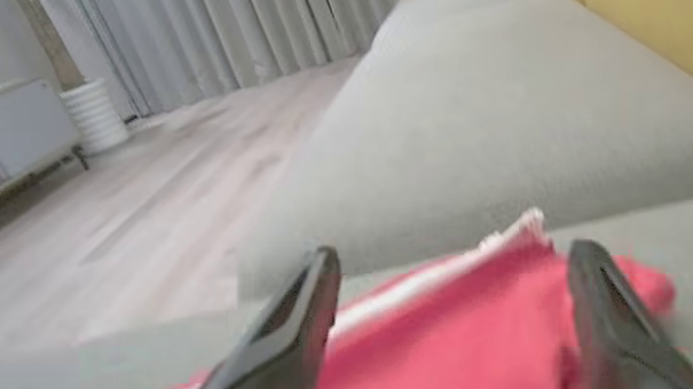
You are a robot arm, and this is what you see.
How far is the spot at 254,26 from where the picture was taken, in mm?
3687 millimeters
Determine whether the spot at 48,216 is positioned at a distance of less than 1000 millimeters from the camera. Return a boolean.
false
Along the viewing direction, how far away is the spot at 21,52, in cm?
329.5 centimeters
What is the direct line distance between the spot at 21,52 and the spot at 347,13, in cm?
175.4 centimeters
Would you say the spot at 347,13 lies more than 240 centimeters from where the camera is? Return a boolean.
true
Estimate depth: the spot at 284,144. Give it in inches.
89.9 inches
